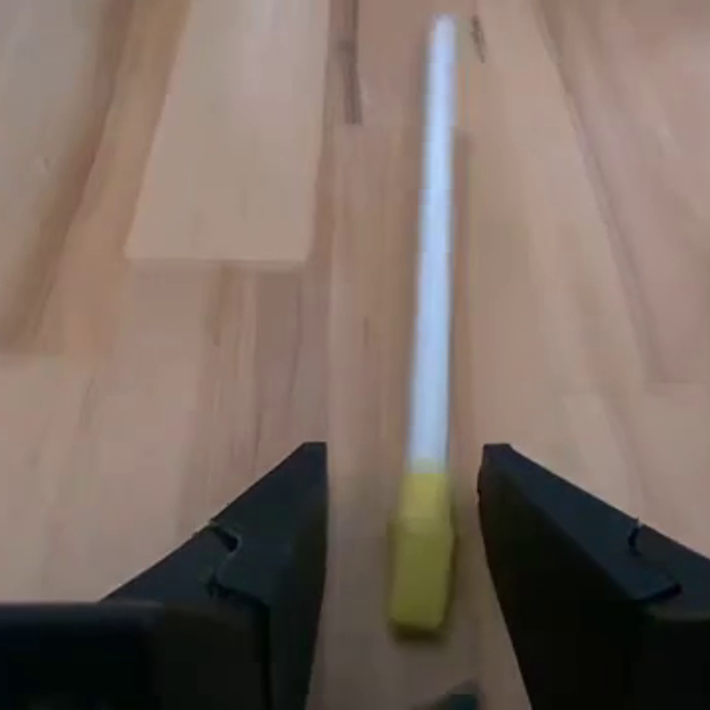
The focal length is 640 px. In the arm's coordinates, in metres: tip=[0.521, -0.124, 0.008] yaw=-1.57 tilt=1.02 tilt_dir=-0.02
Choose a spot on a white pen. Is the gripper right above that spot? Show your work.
White pen: at (425, 375)
Where the gripper would land: (412, 473)
Offset right in the picture ≈ 0.004 m
Offset up in the picture ≈ 0.023 m
Picture right, in the arm's axes = (cos(yaw), sin(yaw)) = (cos(-1.57), sin(-1.57)) = (0.001, -1.000)
Picture up, in the arm's axes = (-sin(yaw), cos(yaw)) = (1.000, 0.001)
Move = offset right * picture right + offset up * picture up = 0.004 * (0.001, -1.000) + 0.023 * (1.000, 0.001) = (0.023, -0.004) m
Target = tip + move = (0.521, -0.124) + (0.023, -0.004) = (0.544, -0.128) m
Length of the move = sqrt(0.023^2 + (-0.004)^2) = 0.023 m
Lined up (within 0.02 m)? 0.023 >= 0.02, so no
